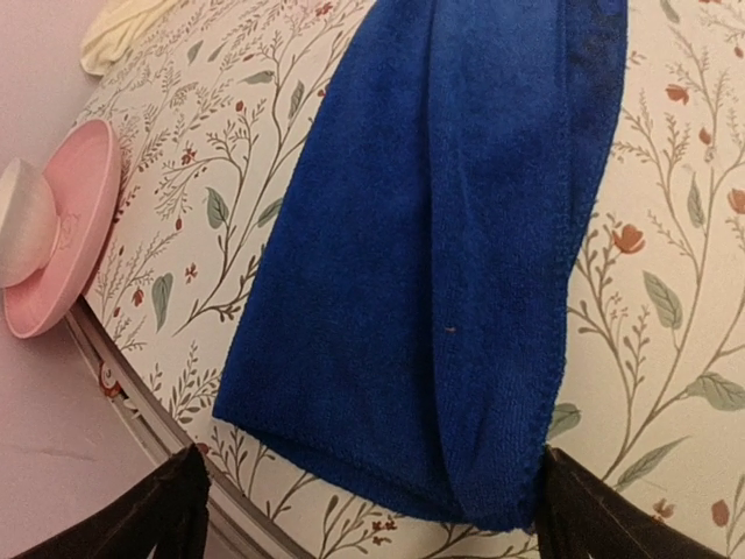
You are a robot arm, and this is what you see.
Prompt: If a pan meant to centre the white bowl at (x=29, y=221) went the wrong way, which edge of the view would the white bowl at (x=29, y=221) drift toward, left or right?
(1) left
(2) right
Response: (1) left

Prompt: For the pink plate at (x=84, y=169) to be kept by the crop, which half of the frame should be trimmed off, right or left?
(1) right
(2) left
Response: (1) right

